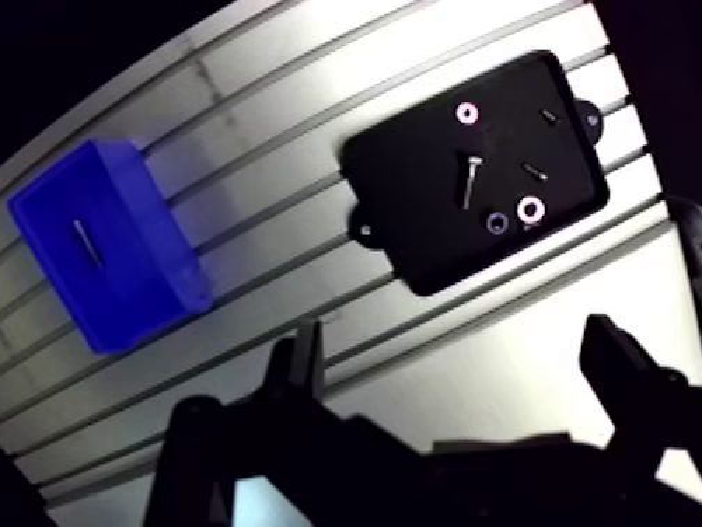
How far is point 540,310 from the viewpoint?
0.479m

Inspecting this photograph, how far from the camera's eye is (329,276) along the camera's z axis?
47.5 cm

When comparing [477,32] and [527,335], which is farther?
[527,335]

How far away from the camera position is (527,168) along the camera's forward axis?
1.438ft

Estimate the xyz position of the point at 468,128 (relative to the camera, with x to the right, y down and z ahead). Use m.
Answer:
(0.098, -0.113, 0.433)

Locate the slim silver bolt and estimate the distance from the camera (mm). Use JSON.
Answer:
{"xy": [471, 178], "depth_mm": 433}

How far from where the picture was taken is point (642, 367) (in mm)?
131

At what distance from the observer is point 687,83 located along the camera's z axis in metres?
1.296

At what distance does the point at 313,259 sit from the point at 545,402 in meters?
0.276

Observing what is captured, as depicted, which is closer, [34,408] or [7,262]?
[7,262]

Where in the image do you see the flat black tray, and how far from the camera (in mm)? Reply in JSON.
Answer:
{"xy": [414, 238], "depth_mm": 460}

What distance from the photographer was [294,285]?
0.477 m

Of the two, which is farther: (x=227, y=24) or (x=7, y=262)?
(x=7, y=262)

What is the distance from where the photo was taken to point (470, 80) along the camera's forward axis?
16.52 inches

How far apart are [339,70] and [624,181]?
27.6cm

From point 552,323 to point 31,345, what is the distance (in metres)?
0.534

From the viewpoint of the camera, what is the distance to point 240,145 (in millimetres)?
437

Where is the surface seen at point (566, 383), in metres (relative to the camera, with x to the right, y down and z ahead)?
(0.218, 0.121, 0.504)

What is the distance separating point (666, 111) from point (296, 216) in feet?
4.437
